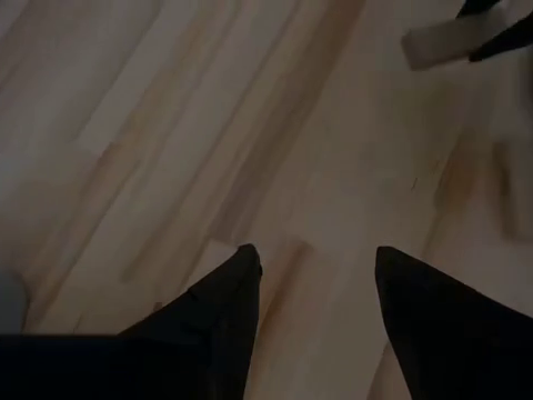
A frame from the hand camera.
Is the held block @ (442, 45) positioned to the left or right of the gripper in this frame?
right
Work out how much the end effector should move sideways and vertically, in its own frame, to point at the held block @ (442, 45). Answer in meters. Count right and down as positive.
(0.093, -0.074)
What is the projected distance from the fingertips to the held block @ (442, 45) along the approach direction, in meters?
0.167
